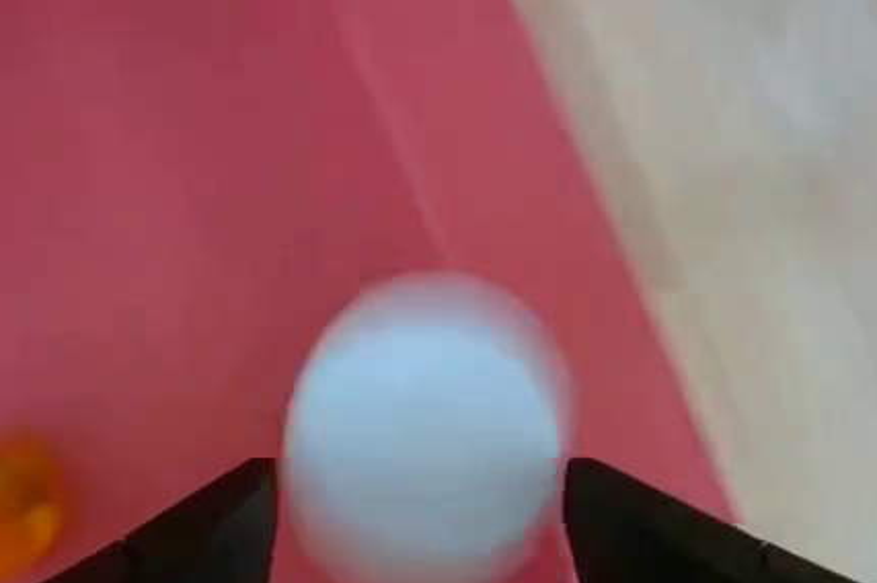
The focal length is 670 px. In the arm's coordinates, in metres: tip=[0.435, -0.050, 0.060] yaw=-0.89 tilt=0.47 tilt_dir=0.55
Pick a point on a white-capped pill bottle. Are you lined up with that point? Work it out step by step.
White-capped pill bottle: pixel (420, 442)
Spot straight below the gripper: (426, 490)
Gap right in the image ≈ -0.002 m
Gap up in the image ≈ 0.008 m
Image right, in the arm's axes = (cos(yaw), sin(yaw)) = (cos(-0.89), sin(-0.89)) = (0.629, -0.777)
Image up, in the arm's axes = (-sin(yaw), cos(yaw)) = (0.777, 0.629)
Move = gap right · image right + gap up · image up = -0.002 · (0.629, -0.777) + 0.008 · (0.777, 0.629) = (0.005, 0.007) m
Target = tip + move = (0.435, -0.050) + (0.005, 0.007) = (0.440, -0.043) m
Length of the move = √(0.005² + 0.007²) = 0.009 m
Lined up (within 0.02 m)? 0.009 < 0.02, so yes
